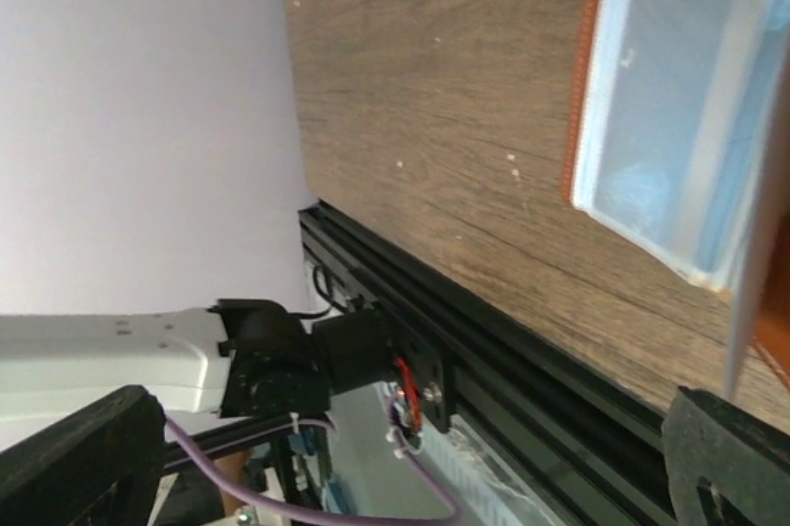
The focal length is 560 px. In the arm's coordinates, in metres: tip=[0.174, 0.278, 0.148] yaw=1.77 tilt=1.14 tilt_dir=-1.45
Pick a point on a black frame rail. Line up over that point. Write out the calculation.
Black frame rail: at (578, 437)
Going straight down, the gripper lands: right of the image
Offset right in the image ≈ -0.095 m
Offset up in the image ≈ -0.133 m
Image right, in the arm's axes = (cos(yaw), sin(yaw)) = (cos(1.77), sin(1.77)) = (-0.198, 0.980)
Image up, in the arm's axes = (-sin(yaw), cos(yaw)) = (-0.980, -0.198)
Move = offset right × image right + offset up × image up = -0.095 × (-0.198, 0.980) + (-0.133) × (-0.980, -0.198) = (0.149, -0.067) m
Goal = tip + move = (0.174, 0.278) + (0.149, -0.067) = (0.323, 0.211) m
Length of the move = √(0.149² + (-0.067)²) = 0.163 m
Lined up to begin with (within 0.02 m)? 0.163 ≥ 0.02, so no
